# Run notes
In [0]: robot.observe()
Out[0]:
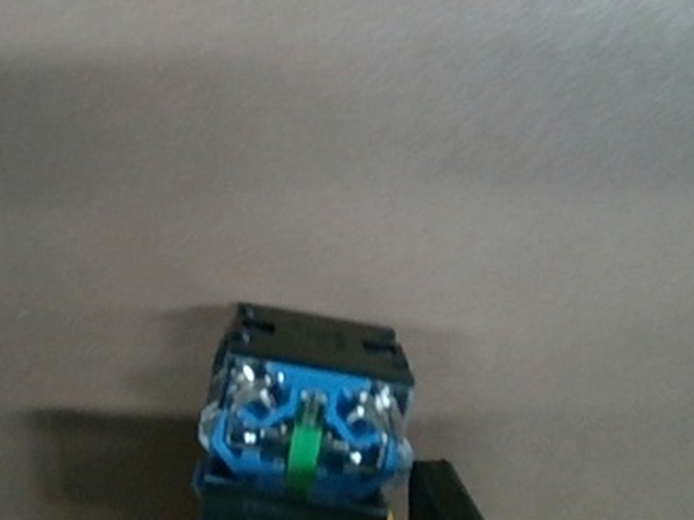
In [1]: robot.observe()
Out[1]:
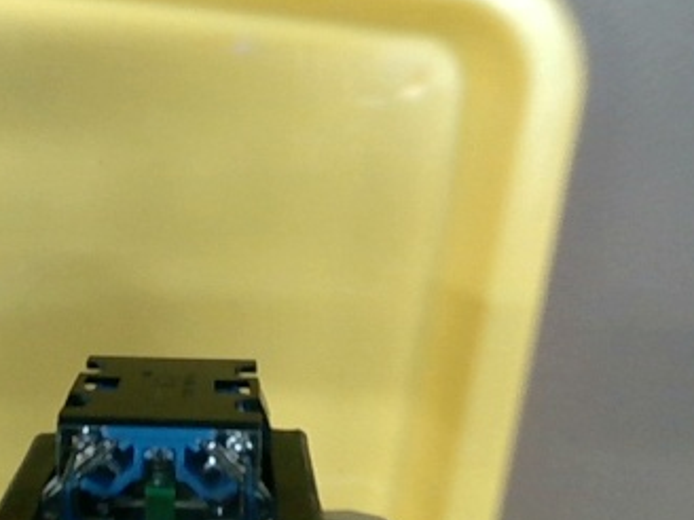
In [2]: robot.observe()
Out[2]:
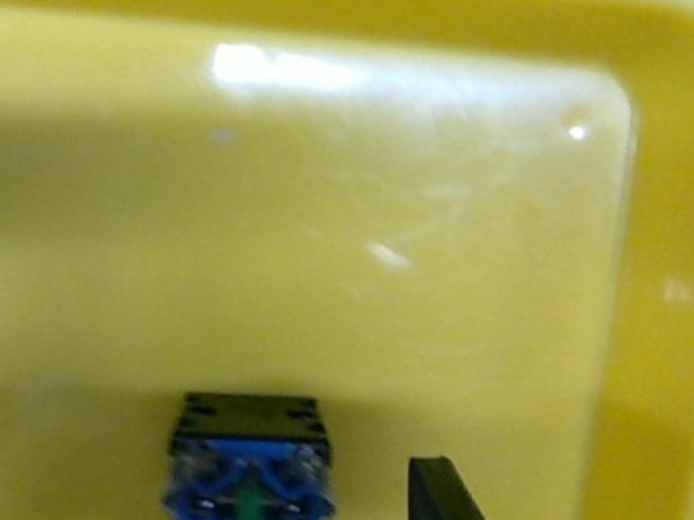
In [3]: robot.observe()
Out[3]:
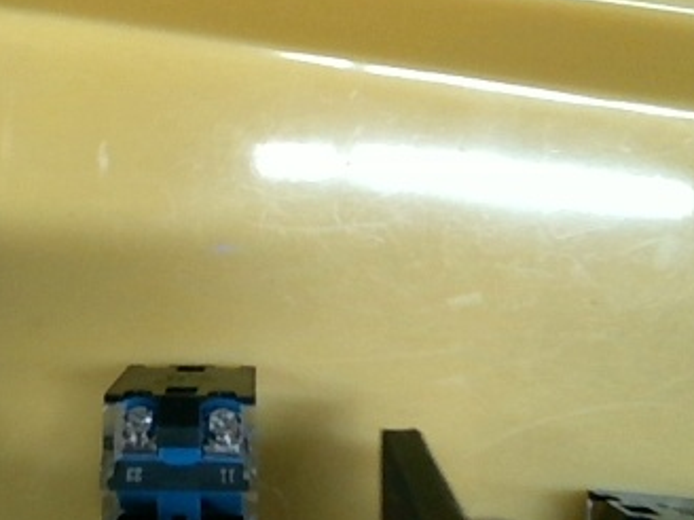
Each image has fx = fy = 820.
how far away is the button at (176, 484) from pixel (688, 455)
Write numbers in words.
one hundred eighteen millimetres

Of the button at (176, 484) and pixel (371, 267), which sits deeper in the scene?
pixel (371, 267)

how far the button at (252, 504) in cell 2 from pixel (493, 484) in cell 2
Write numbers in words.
sixty-five millimetres

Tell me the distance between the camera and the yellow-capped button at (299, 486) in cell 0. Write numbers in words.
one hundred forty-eight millimetres

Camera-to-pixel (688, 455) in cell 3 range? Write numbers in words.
one hundred ninety-nine millimetres

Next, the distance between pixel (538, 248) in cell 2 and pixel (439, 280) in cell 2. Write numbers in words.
twenty-four millimetres

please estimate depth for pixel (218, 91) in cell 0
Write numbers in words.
one hundred fifty-three millimetres

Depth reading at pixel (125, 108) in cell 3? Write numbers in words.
one hundred eighty-four millimetres

